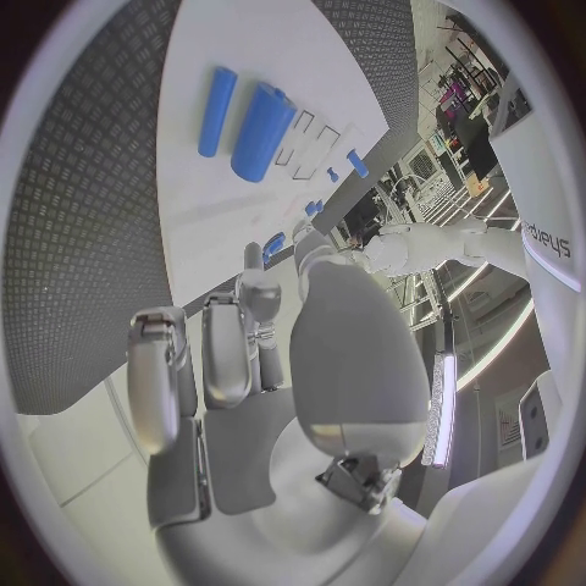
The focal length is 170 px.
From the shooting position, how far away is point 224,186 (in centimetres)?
14.7

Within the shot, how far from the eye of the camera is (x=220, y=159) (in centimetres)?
11.8

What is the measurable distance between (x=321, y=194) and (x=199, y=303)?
354 millimetres

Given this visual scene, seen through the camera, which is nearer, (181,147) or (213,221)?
(181,147)

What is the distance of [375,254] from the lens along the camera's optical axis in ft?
1.219

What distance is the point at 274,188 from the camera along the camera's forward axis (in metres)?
0.207

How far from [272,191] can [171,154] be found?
0.143 metres

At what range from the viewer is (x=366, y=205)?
1.625 meters

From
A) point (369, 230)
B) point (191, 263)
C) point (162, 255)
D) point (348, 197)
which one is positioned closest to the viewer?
point (162, 255)

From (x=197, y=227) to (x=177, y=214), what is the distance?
0.115 feet

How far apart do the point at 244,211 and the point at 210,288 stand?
0.648ft

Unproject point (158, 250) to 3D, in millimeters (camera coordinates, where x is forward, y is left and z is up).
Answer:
(151, 147, 37)

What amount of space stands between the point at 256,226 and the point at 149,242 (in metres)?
0.168

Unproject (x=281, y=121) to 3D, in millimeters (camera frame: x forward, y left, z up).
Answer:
(88, 4, 92)

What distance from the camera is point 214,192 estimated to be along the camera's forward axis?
5.69 inches

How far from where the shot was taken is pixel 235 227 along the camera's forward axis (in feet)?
0.723

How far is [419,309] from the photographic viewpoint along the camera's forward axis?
1886 millimetres

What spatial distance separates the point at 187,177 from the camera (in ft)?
0.362

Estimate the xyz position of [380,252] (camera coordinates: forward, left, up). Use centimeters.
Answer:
(36.8, -23.1, 8.0)

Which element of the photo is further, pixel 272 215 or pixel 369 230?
pixel 369 230

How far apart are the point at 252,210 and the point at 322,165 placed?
12.6 cm

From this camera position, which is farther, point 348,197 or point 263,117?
point 348,197

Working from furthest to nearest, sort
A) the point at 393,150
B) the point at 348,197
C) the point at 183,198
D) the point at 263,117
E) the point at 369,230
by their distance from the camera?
the point at 369,230 → the point at 348,197 → the point at 393,150 → the point at 183,198 → the point at 263,117
